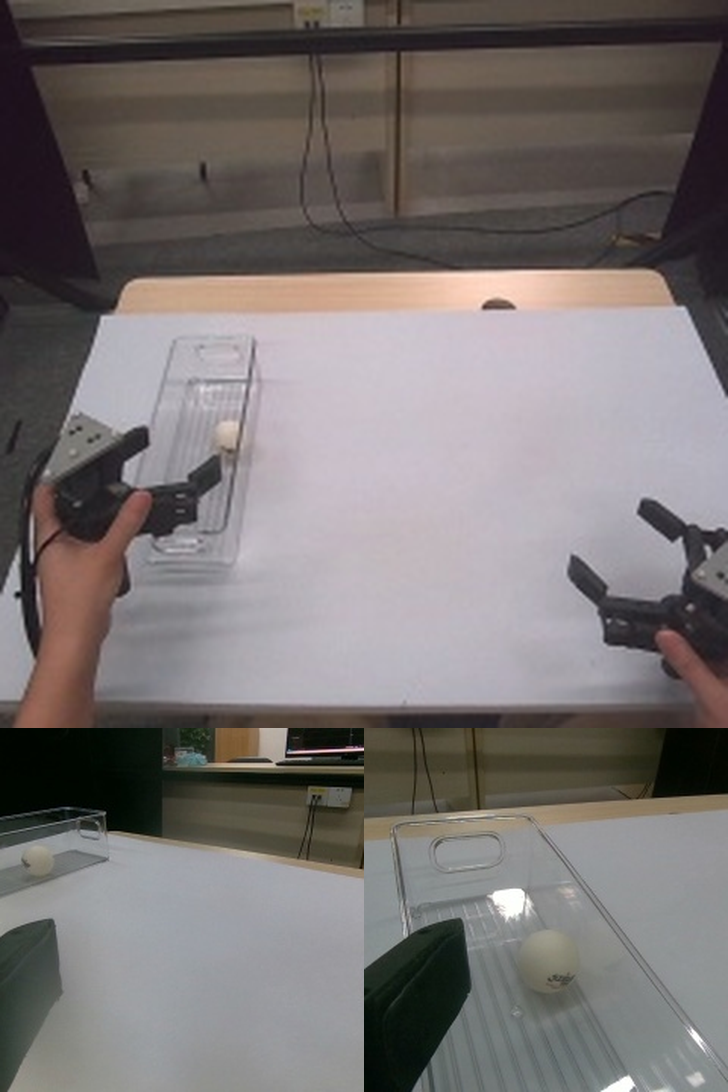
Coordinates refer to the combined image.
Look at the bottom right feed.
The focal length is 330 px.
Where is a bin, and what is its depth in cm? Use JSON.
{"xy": [411, 865], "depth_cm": 24.6}
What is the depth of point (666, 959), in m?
0.264
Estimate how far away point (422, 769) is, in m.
1.272
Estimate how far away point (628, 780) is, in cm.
177.5
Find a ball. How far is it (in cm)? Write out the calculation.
Location: (548, 960)
Edges: (548, 930), (548, 992)
Span in pixels = 992 - 930 = 62 px
True span ≈ 3.8 cm
Depth = focal length * true span / span in pixels = 330 * 3.8 / 62 = 20.2 cm
